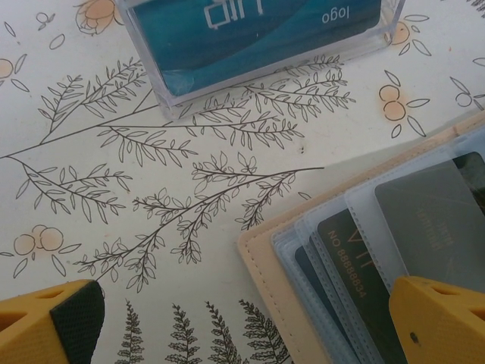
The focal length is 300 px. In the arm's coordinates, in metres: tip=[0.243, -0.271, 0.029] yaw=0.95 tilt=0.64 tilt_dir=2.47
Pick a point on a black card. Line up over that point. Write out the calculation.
Black card: pixel (339, 234)
Spot straight below the gripper: (243, 283)
Gap right in the picture ≈ 0.035 m
Gap up in the picture ≈ 0.019 m
Picture right, in the arm's axes = (cos(yaw), sin(yaw)) = (cos(0.95), sin(0.95)) = (0.582, 0.813)
Picture up, in the arm's axes = (-sin(yaw), cos(yaw)) = (-0.813, 0.582)
Move = gap right · picture right + gap up · picture up = 0.035 · (0.582, 0.813) + 0.019 · (-0.813, 0.582) = (0.005, 0.040) m
Target = tip + move = (0.243, -0.271) + (0.005, 0.040) = (0.248, -0.231) m
Length of the move = √(0.005² + 0.040²) = 0.040 m
Lined up before the move (within 0.02 m)? 0.040 ≥ 0.02, so no
